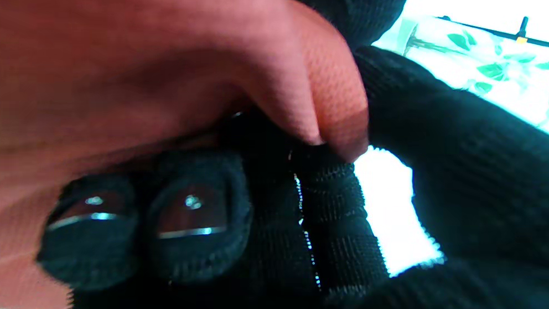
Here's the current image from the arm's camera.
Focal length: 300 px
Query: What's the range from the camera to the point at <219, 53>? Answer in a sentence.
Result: The z-distance from the camera to the point at <219, 53> is 7.0 cm.
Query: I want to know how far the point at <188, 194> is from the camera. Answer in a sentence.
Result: The distance between the lens and the point at <188, 194> is 8.0 cm.
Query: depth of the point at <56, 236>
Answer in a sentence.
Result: The point at <56, 236> lies at roughly 7.1 cm from the camera.
